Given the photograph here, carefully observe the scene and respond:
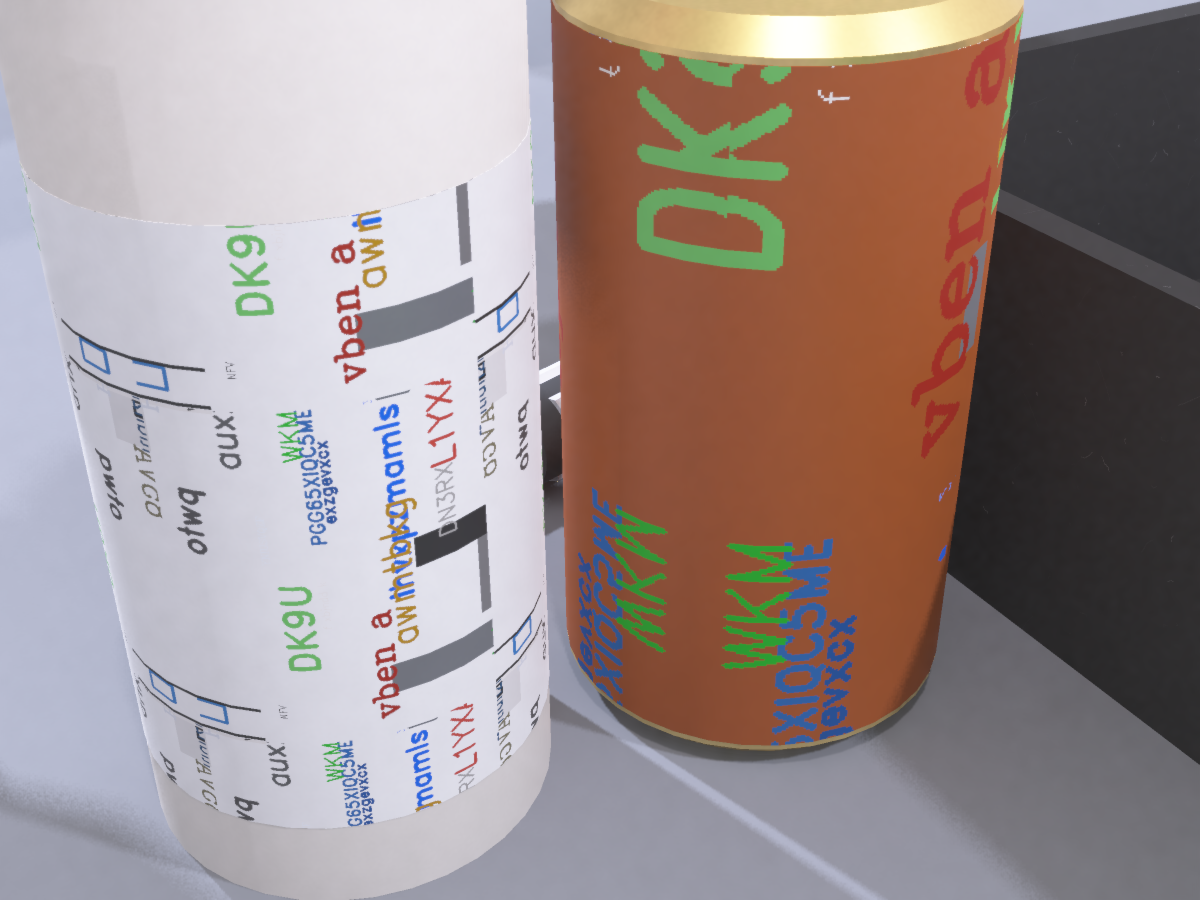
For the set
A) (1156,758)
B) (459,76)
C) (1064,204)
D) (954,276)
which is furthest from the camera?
(1064,204)

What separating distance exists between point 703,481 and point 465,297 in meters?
0.053

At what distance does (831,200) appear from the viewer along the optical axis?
0.200 meters

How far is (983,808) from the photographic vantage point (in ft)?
0.799

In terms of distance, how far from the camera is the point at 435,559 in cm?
20.3

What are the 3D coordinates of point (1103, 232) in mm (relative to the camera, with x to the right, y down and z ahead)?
(122, -52, 371)

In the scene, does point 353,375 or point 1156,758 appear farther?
point 1156,758

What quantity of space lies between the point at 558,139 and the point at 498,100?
39mm

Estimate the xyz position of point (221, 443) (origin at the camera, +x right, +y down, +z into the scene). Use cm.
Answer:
(-4.6, -0.1, 18.7)

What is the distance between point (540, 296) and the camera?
1.315 ft

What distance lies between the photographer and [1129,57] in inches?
13.69

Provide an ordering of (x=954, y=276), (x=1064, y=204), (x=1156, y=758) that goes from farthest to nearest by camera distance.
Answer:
(x=1064, y=204) → (x=1156, y=758) → (x=954, y=276)

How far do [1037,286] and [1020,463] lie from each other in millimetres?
33

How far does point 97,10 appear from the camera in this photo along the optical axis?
164 mm

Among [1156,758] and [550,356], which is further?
[550,356]

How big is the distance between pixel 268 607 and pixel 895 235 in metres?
0.096

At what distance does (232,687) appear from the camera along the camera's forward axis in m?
0.208

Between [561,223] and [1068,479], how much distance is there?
99mm

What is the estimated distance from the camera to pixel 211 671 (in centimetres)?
20.8

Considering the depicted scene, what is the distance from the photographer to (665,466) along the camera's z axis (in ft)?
0.743

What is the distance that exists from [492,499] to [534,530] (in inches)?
0.68

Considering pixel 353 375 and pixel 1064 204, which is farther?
pixel 1064 204

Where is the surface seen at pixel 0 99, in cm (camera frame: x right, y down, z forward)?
(-20.9, -12.2, 53.7)
